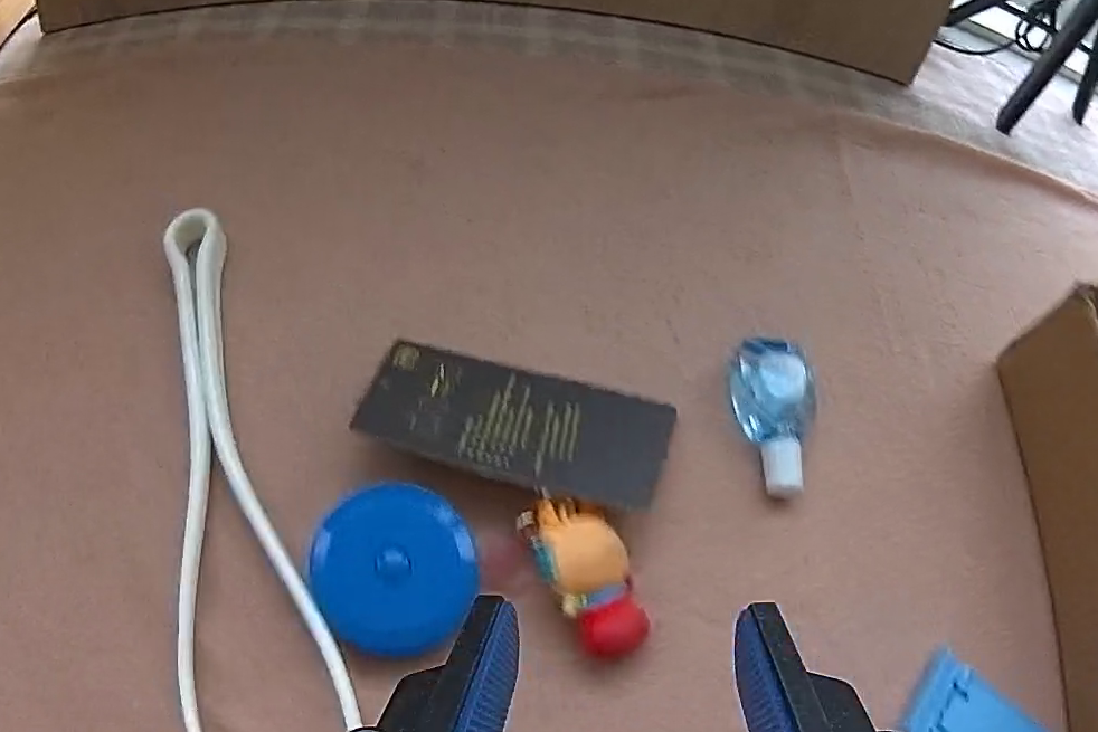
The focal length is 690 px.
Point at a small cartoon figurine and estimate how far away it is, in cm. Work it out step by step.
Position in the image: (581, 558)
Edge pixels: (544, 496), (635, 648)
Size in the image = √((635 − 544)² + (648 − 496)²) = 177 px
Actual size ≈ 5.5 cm
Depth = focal length × actual size ÷ size in the image = 690 × 5.5 ÷ 177 = 21.4 cm
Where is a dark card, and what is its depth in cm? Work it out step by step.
Position in the image: (539, 431)
Edge pixels: (369, 388), (662, 464)
Size in the image = √((662 − 369)² + (464 − 388)²) = 303 px
Actual size ≈ 10.2 cm
Depth = focal length × actual size ÷ size in the image = 690 × 10.2 ÷ 303 = 23.2 cm
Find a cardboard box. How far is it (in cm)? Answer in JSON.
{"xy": [1060, 386], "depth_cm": 26.4}
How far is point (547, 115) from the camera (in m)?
0.302
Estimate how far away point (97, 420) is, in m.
0.199
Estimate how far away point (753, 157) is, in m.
0.322
